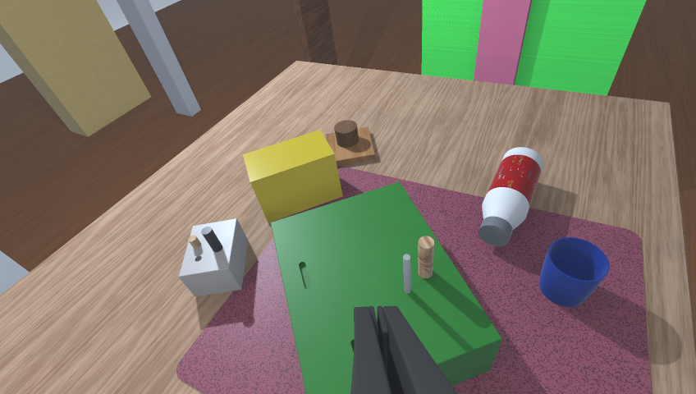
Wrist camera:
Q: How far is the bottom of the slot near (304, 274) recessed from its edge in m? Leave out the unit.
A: 0.004
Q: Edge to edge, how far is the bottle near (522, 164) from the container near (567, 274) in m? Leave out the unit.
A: 0.035
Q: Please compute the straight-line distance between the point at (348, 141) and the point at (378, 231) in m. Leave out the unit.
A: 0.210
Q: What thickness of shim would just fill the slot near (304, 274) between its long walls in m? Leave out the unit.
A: 0.006
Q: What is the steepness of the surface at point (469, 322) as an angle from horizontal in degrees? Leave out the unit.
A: 0
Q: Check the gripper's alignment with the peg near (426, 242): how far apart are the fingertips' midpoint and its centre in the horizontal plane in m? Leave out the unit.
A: 0.124
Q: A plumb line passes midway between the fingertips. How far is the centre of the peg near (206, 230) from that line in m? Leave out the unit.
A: 0.246
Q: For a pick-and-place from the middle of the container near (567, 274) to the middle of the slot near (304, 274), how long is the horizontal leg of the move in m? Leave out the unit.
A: 0.231
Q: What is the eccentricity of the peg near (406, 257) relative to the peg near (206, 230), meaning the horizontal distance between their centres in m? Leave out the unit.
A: 0.203
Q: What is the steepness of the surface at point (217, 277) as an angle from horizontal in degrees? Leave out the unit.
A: 90
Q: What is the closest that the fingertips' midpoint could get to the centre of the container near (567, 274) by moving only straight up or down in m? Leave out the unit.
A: 0.210
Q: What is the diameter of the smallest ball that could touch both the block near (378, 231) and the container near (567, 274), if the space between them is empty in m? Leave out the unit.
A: 0.079
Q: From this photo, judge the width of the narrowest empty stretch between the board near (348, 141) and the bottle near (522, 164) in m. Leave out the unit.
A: 0.159
